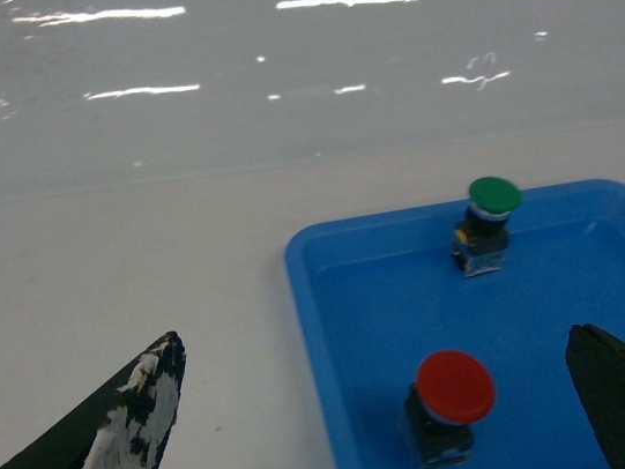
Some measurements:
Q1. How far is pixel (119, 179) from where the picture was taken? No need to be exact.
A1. 49 cm

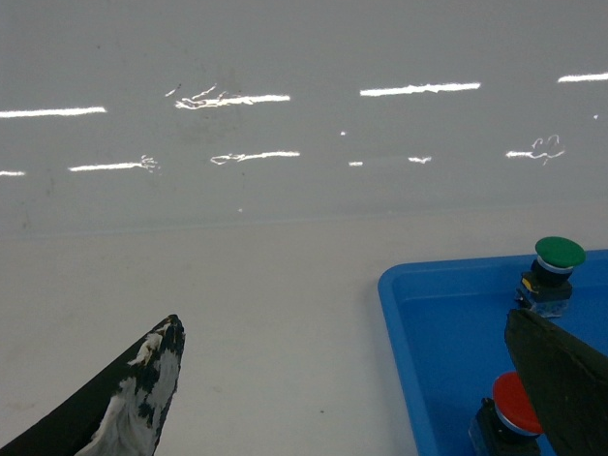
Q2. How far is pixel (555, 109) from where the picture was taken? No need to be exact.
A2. 51 cm

